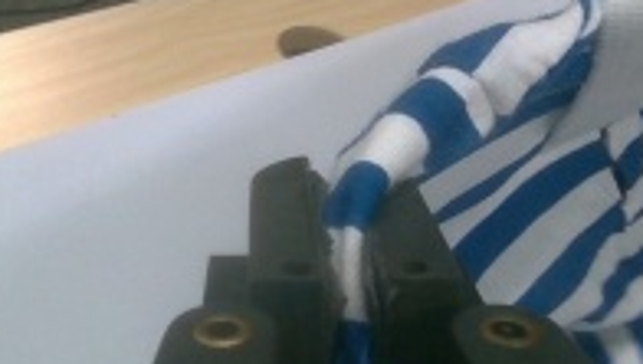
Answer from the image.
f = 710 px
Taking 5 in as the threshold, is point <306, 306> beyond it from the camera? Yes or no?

no

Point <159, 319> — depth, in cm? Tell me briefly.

The camera is separated from point <159, 319> by 24.1 cm.

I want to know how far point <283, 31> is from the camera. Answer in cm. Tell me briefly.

In this image, the depth of point <283, 31> is roughly 42.6 cm.

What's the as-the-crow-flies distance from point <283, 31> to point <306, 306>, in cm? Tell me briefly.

Point <283, 31> and point <306, 306> sit about 36.3 cm from each other.

